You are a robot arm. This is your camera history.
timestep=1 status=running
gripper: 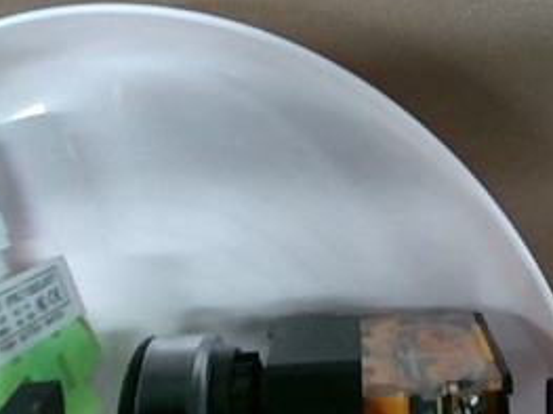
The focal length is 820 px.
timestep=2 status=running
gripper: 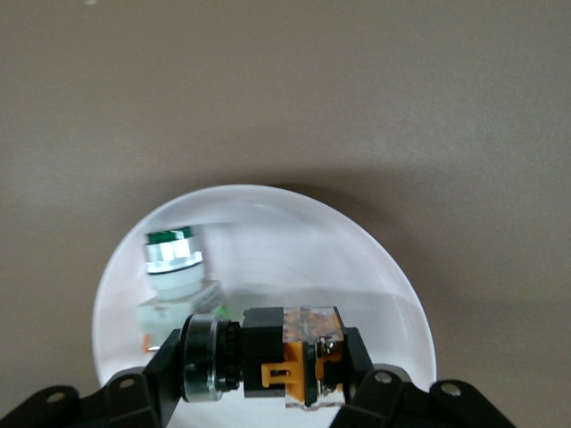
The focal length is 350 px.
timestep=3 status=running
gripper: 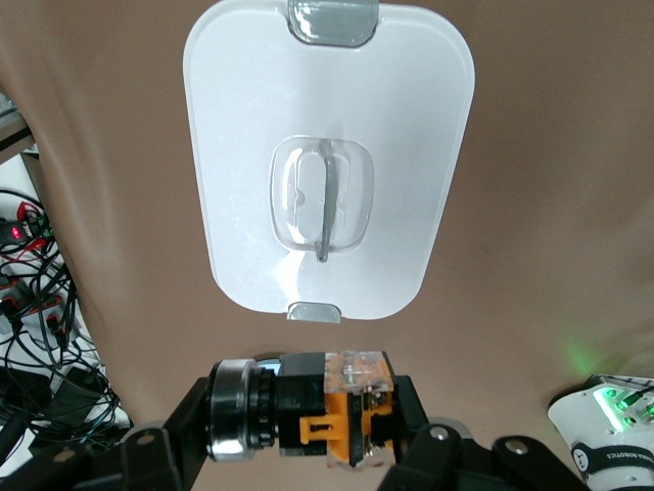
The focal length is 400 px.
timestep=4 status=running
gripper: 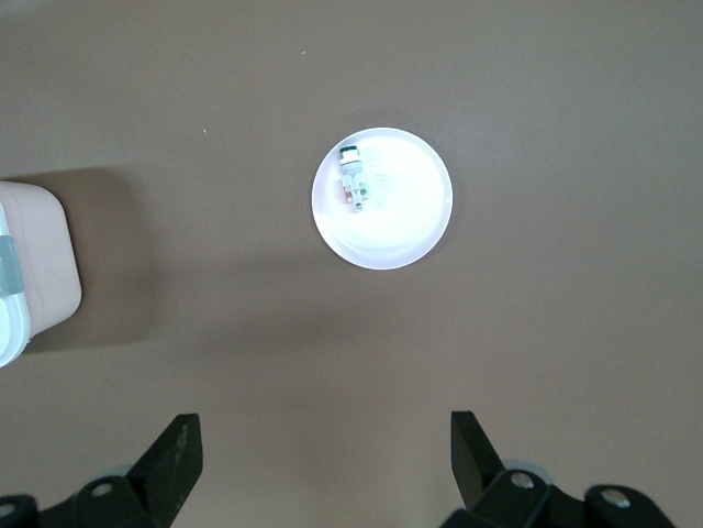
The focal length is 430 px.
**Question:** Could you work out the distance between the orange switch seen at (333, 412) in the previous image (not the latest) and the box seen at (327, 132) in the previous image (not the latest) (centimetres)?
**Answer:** ~25.7 centimeters

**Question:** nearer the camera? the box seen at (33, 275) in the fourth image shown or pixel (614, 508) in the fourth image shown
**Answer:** Pixel (614, 508) in the fourth image shown

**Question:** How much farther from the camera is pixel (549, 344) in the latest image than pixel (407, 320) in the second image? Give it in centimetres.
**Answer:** 42.5 centimeters

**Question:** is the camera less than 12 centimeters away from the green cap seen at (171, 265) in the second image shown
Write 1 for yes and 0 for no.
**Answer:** 0

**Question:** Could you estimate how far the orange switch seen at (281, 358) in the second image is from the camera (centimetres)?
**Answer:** ~13.4 centimeters

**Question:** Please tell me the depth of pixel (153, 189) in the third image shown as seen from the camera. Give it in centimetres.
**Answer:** ~56.1 centimeters

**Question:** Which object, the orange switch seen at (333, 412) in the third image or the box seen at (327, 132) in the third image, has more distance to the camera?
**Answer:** The box

